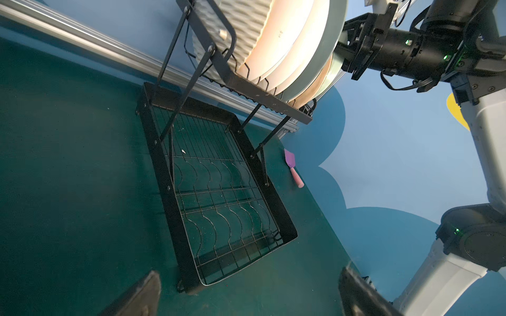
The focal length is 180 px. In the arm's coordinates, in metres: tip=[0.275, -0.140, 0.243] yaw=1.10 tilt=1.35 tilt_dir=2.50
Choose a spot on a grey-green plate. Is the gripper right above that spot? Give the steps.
Grey-green plate: pixel (327, 40)
Going straight down, the gripper lands: below the image
Error right in the image ≈ 0.056 m
Error up in the image ≈ 0.270 m
Image right, in the arm's axes = (cos(yaw), sin(yaw)) = (cos(1.10), sin(1.10)) = (0.454, 0.891)
Image up, in the arm's axes = (-sin(yaw), cos(yaw)) = (-0.891, 0.454)
Move = error right × image right + error up × image up = 0.056 × (0.454, 0.891) + 0.270 × (-0.891, 0.454) = (-0.215, 0.172) m
New position = tip + move = (0.275, -0.140) + (-0.215, 0.172) = (0.060, 0.032) m
Length of the move = √((-0.215)² + 0.172²) = 0.275 m
Lined up (within 0.02 m)? 0.275 ≥ 0.02, so no
